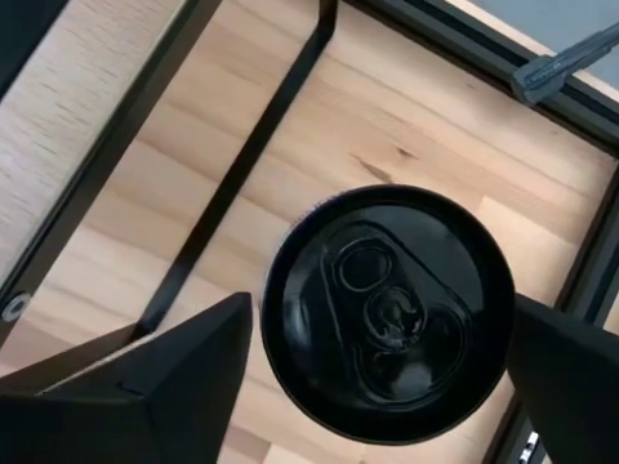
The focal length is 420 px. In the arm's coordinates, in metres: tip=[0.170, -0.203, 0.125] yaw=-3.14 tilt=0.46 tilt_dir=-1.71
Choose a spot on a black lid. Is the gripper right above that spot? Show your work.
Black lid: pixel (388, 302)
Going straight down, the gripper lands at: (378, 306)
Error right in the picture ~ 0.001 m
Error up in the picture ~ 0.001 m
Picture right, in the arm's axes = (cos(yaw), sin(yaw)) = (cos(-3.14), sin(-3.14)) = (-1.000, -0.002)
Picture up, in the arm's axes = (-sin(yaw), cos(yaw)) = (0.002, -1.000)
Move = error right * picture right + error up * picture up = 0.001 * (-1.000, -0.002) + 0.001 * (0.002, -1.000) = (-0.001, -0.001) m
Goal = tip + move = (0.170, -0.203) + (-0.001, -0.001) = (0.169, -0.204) m
Length of the move = sqrt((-0.001)**2 + (-0.001)**2) = 0.001 m
Lined up (within 0.02 m)? 0.001 < 0.02, so yes
